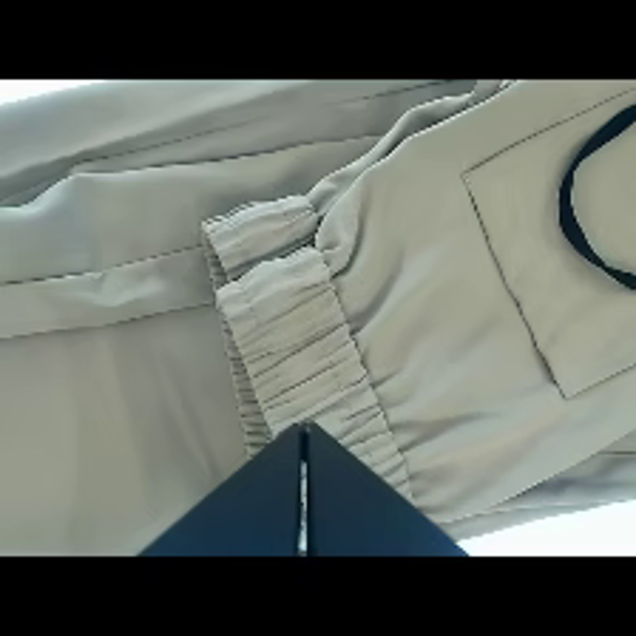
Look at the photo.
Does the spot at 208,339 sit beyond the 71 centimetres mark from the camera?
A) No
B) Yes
A)
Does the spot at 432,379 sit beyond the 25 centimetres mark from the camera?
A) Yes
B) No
A)
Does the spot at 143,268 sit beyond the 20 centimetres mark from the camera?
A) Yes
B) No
A)
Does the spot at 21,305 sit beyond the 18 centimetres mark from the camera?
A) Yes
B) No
A)
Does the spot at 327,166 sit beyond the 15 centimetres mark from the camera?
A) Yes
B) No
A)
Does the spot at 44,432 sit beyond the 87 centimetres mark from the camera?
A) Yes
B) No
B)
